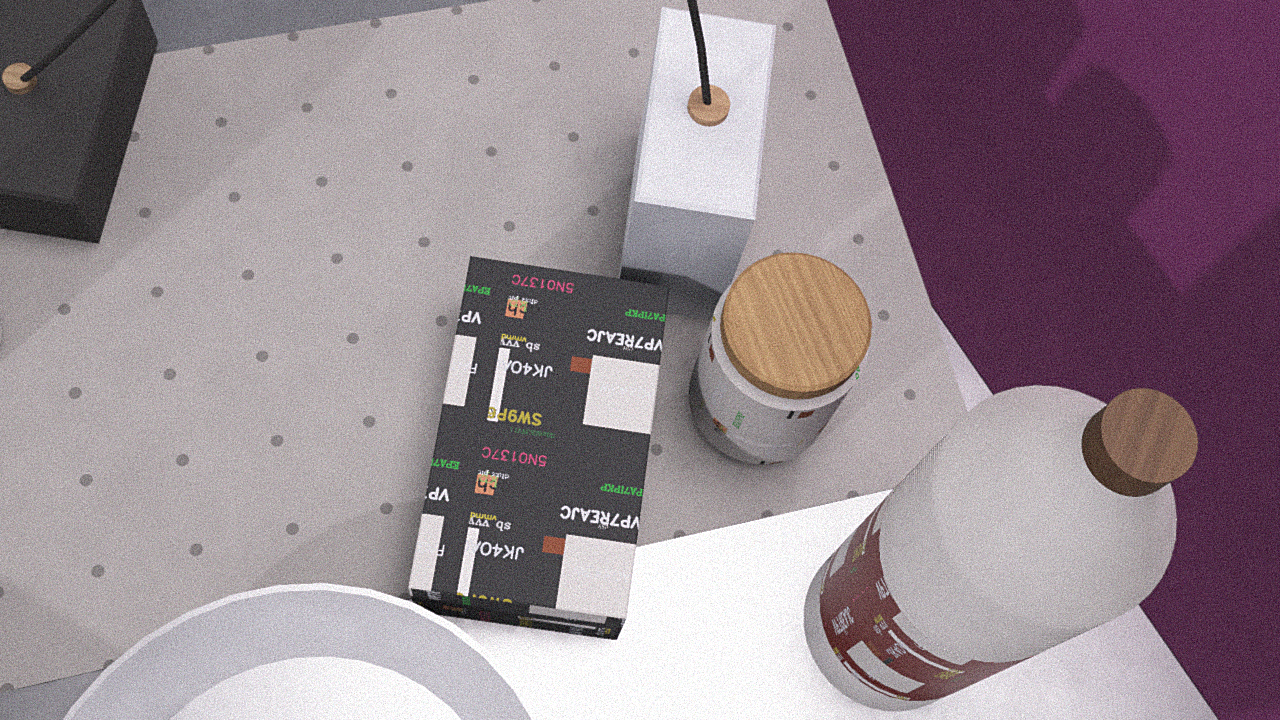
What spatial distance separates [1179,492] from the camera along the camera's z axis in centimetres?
101.4

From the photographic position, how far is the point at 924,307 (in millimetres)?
785

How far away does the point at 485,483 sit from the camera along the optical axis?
66.6 cm

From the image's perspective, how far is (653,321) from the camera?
70.3 cm

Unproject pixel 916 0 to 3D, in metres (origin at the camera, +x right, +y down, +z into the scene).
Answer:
(0.197, -0.256, 1.020)

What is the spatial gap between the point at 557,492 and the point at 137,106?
1.075 ft

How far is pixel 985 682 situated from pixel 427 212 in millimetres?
381

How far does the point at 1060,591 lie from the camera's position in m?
0.479

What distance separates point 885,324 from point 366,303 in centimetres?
27.9

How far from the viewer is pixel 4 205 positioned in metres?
0.722

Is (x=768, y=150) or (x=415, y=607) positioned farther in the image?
(x=768, y=150)

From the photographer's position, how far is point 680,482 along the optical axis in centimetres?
73.7

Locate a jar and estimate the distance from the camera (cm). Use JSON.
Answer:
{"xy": [779, 357], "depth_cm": 64.5}

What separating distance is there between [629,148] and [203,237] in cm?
23.6

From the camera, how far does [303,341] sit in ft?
2.445

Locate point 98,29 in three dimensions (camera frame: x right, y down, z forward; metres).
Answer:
(-0.281, -0.172, 0.744)

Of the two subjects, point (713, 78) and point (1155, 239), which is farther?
point (1155, 239)

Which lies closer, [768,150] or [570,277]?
[570,277]
